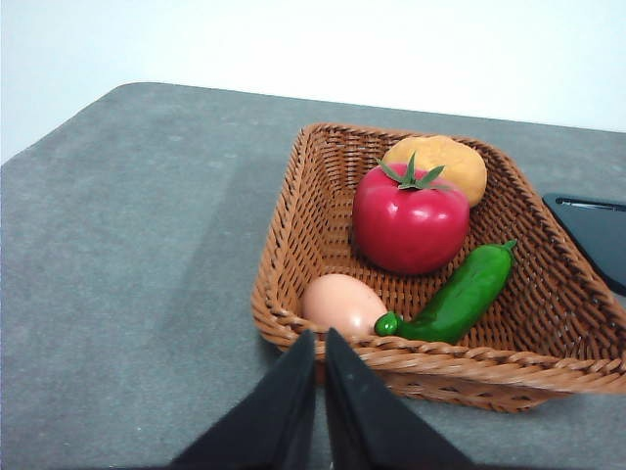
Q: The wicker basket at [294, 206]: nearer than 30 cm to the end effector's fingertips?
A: yes
